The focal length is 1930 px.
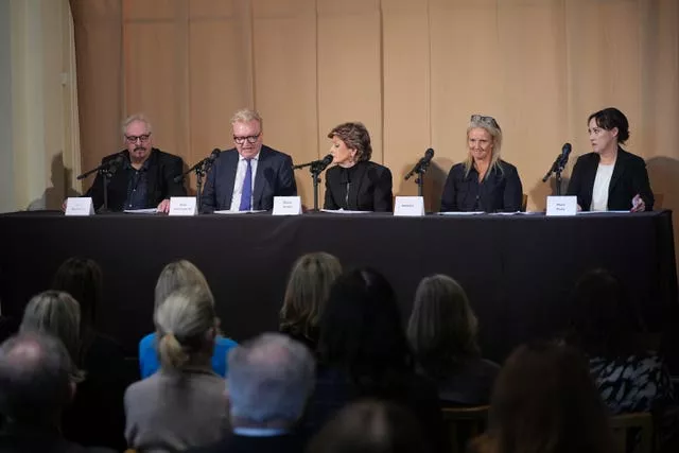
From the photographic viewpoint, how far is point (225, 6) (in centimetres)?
1247

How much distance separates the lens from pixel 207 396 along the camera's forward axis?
15.5 feet

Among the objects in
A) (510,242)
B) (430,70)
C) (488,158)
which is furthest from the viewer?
(430,70)

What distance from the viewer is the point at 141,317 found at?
29.8ft

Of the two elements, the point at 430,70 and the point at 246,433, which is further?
the point at 430,70

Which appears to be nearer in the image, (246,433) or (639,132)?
(246,433)

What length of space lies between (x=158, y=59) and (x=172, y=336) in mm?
7808

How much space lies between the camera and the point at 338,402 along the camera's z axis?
4.75 m

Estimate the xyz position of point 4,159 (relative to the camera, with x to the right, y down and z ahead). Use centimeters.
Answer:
(-193, -39, 1115)

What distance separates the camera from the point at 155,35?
12604 millimetres

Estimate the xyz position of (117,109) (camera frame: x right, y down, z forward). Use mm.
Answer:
(-1455, -764, 12665)

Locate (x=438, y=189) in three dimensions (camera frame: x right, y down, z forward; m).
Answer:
(0.62, -0.23, 12.02)

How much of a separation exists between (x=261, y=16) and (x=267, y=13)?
0.16 ft

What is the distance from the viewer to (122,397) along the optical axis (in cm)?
552

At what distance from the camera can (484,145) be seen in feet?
32.9

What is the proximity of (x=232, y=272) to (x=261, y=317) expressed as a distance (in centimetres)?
25

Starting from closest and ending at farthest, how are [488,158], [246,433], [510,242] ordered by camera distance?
[246,433] < [510,242] < [488,158]

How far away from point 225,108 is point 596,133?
11.0 ft

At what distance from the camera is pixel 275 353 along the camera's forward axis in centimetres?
368

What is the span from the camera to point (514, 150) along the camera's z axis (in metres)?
11.9

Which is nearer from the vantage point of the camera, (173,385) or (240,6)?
(173,385)

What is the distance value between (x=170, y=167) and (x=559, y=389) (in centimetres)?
753

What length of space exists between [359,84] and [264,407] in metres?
8.69
